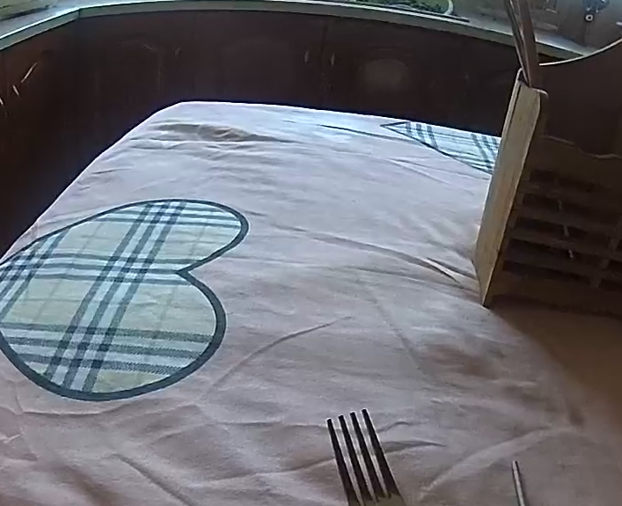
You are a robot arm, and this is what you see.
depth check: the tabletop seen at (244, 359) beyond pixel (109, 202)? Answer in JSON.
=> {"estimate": false}
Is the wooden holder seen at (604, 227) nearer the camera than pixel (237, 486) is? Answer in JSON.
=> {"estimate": false}
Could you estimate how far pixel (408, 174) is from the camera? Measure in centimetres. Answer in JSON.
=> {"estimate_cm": 47.8}
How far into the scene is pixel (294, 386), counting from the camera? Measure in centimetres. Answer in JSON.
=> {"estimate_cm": 25.2}
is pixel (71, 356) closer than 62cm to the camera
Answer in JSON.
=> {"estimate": true}
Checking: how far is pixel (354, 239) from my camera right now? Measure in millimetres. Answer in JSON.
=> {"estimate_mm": 374}
